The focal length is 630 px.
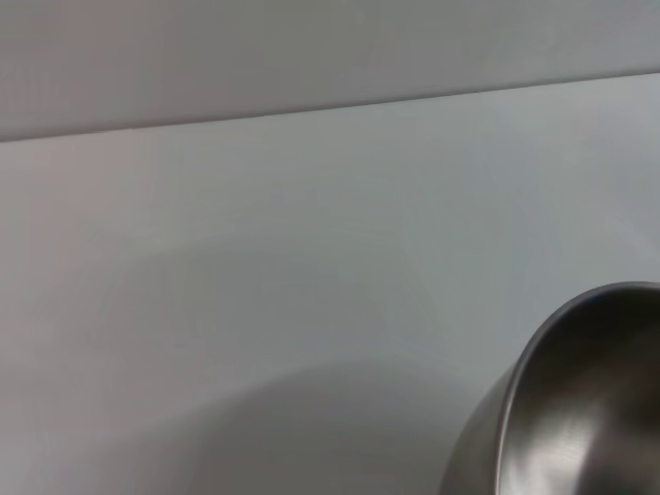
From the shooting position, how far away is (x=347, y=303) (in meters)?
0.333

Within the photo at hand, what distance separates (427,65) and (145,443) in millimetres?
303

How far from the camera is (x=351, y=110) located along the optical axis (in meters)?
0.425

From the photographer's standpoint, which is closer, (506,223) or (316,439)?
(316,439)

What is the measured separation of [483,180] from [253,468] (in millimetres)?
246

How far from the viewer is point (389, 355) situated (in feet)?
1.061

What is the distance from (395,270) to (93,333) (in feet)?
0.535

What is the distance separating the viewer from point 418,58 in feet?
1.381

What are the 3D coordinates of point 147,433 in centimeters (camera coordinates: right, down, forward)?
(-7.3, 7.7, 26.5)

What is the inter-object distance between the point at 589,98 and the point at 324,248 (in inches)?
11.57

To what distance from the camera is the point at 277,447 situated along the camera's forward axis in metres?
0.280

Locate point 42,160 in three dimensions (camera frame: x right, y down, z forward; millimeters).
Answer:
(-145, -47, 329)

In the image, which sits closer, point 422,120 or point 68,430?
point 68,430

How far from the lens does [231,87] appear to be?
374mm

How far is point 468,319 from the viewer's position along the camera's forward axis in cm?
35.2

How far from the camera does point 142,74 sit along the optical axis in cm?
34.2

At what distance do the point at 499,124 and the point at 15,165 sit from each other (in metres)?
0.321

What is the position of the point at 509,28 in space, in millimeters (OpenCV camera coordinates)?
(128, -152, 433)

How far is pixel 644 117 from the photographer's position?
0.515 m

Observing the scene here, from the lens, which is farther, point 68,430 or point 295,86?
point 295,86

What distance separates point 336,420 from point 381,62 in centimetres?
23.4
